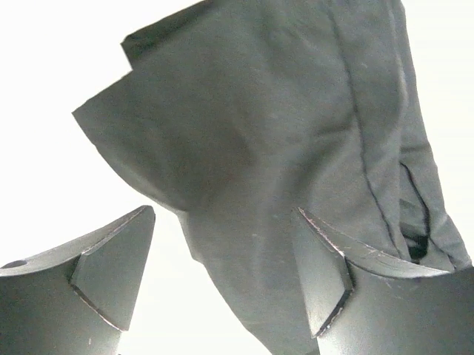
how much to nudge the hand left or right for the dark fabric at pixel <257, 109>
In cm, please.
Right: 2.1 cm
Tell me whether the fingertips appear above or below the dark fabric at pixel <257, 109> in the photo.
Below
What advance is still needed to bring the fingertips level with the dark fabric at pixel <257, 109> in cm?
Roughly 7.1 cm
